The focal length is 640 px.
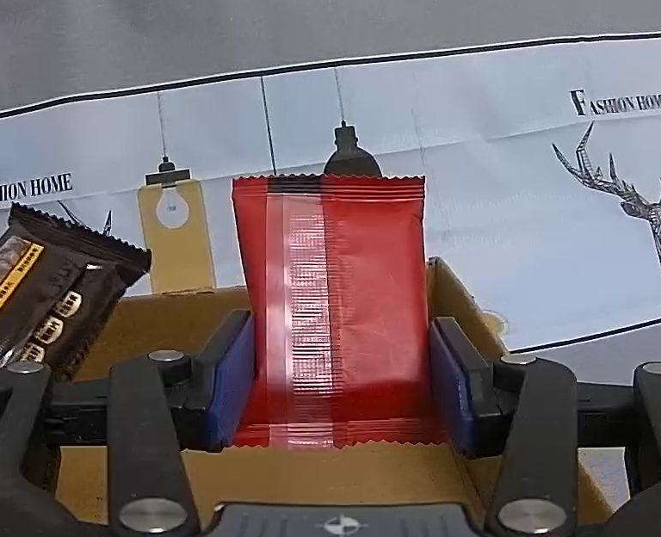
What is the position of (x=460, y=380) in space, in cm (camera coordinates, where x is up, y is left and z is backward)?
(-2.0, -2.2, -10.9)

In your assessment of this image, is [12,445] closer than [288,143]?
Yes

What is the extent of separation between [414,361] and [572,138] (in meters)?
0.523

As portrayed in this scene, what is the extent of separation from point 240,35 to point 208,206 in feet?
0.527

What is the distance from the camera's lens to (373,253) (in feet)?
0.522

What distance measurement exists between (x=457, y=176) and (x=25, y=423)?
546 millimetres

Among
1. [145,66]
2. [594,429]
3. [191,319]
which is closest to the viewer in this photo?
[594,429]

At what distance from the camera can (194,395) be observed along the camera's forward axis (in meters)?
0.104

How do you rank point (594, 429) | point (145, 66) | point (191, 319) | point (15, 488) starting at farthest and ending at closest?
point (145, 66) → point (191, 319) → point (594, 429) → point (15, 488)

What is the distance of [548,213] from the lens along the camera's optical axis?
58.4 cm

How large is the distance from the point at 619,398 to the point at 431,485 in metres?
0.274

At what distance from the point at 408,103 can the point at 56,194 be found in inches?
13.50

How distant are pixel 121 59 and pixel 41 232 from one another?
1.347 ft

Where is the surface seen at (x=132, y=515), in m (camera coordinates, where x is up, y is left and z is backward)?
(-0.026, 0.020, -0.061)

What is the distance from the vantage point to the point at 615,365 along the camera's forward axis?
45.8 centimetres

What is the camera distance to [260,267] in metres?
0.154

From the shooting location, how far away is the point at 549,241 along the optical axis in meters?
0.575

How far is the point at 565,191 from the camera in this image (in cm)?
58.7

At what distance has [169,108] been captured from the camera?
1.853ft

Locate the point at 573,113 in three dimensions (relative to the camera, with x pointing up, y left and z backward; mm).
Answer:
(151, -244, -598)

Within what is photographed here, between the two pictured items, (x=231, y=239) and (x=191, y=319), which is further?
(x=231, y=239)

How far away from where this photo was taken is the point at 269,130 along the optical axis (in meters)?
0.577
